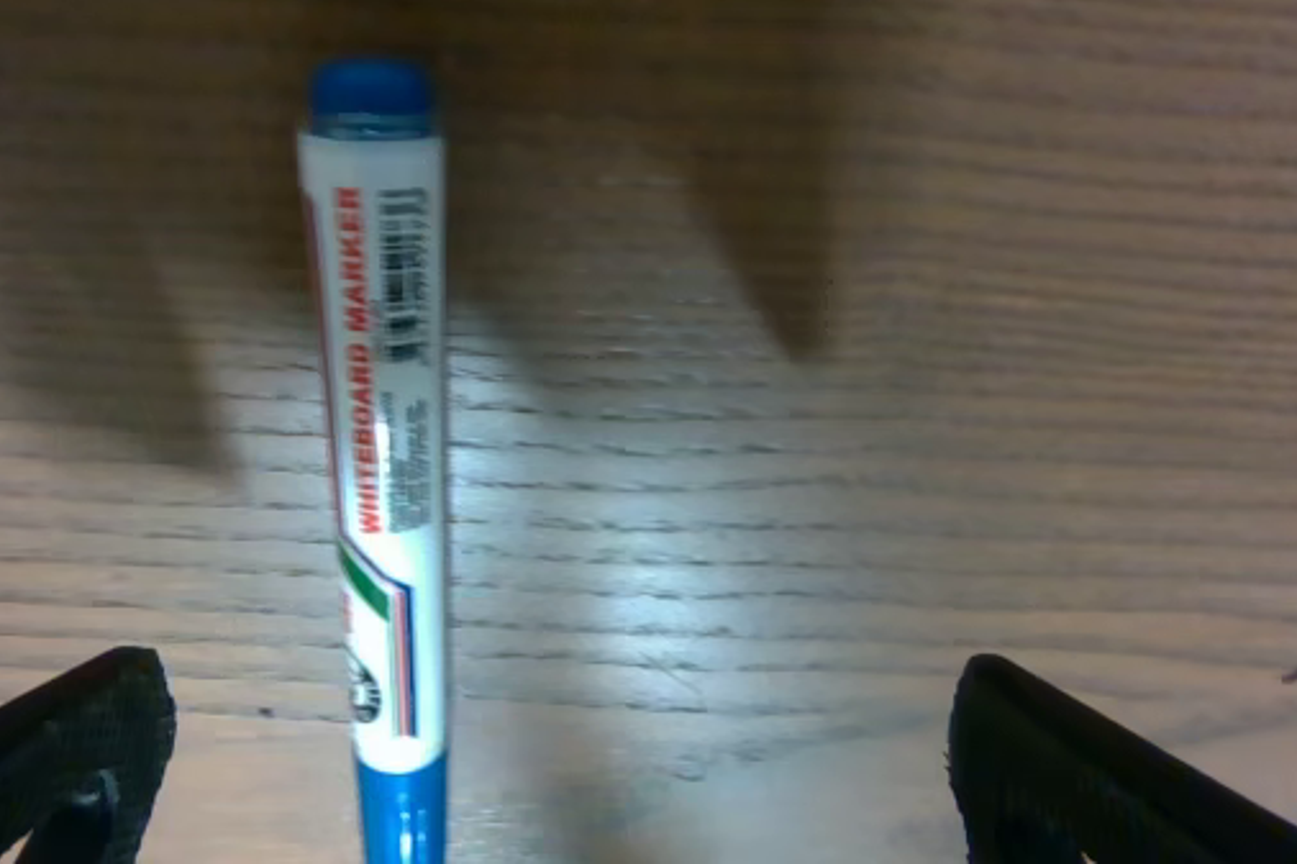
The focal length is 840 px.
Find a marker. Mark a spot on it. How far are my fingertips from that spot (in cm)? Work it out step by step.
Where the fingertips would meet: at (542, 699), depth: about 9.5 cm
Marker: at (370, 142), depth: about 8.8 cm
Ahead = object depth - fingertip depth = 8.8 - 9.5 = -0.7 cm
Right of the fingertips: about -1.8 cm
Down from the fingertips: about -6.1 cm
Distance = sqrt(ahead^2 + right^2 + down^2) = sqrt((-0.7)^2 + (-1.8)^2 + (-6.1)^2) = 6.4 cm
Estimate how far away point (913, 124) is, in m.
0.11
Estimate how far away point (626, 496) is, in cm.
12.7
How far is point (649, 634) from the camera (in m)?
0.14
